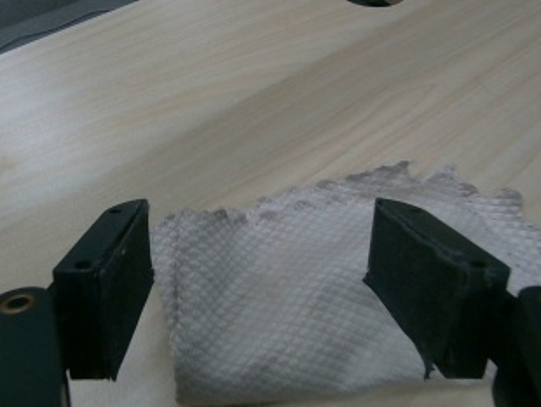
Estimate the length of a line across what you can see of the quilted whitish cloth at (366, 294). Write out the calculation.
True size ≈ 7.9 cm
Endpoints: (346, 178), (382, 383)
Size in the image = √((382 - 346)² + (383 - 178)²) = 208 px
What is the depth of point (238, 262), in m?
0.116
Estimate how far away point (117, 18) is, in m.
0.241
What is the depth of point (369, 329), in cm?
11.1
